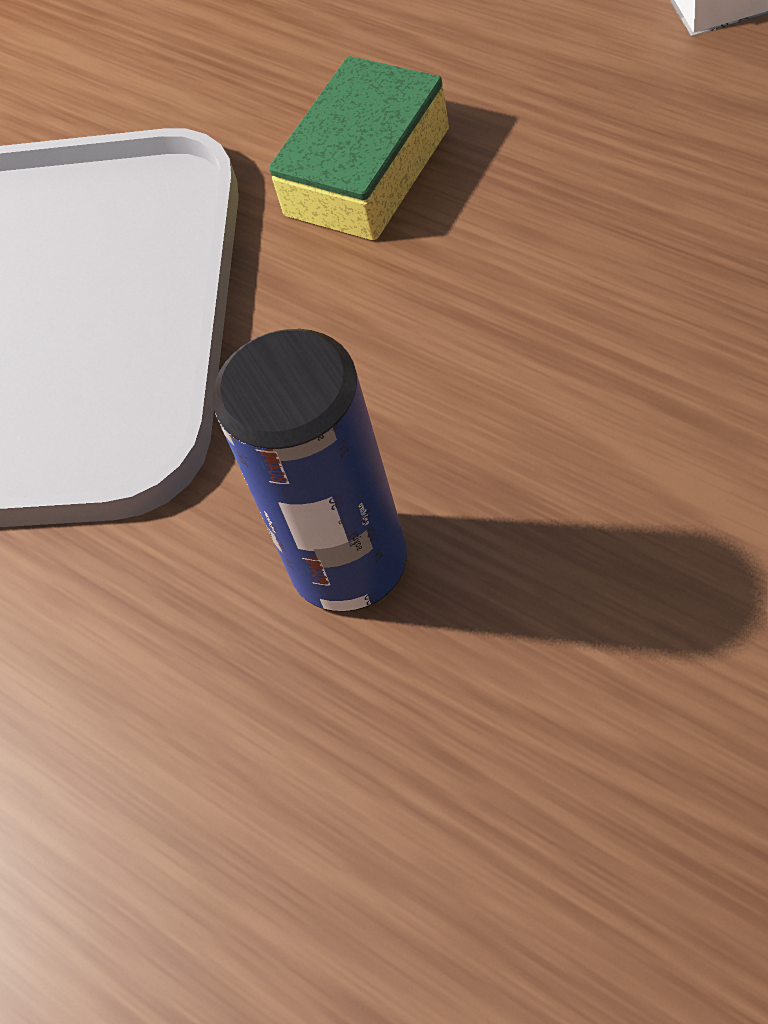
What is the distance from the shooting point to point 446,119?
0.710 metres

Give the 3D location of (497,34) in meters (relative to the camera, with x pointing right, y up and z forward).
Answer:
(0.064, 0.271, 0.753)

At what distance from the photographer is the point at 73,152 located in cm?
74.1

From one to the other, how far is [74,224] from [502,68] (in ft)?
0.825

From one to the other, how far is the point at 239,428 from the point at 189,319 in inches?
8.72

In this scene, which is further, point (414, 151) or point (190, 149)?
point (190, 149)

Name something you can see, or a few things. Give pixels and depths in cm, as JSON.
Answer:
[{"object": "can", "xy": [313, 466], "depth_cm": 47.6}]

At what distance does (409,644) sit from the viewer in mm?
561

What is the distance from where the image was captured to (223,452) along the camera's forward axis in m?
0.629

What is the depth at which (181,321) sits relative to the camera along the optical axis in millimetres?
673

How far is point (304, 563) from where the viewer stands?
0.537m

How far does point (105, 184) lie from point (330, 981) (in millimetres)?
451

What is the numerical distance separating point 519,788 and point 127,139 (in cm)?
42.5

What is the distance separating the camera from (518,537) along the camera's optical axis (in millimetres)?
580

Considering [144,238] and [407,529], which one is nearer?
[407,529]

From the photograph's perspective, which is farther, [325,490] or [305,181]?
[305,181]

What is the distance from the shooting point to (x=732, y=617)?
544 millimetres

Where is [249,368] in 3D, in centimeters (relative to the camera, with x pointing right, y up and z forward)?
(-4.9, 5.2, 47.9)
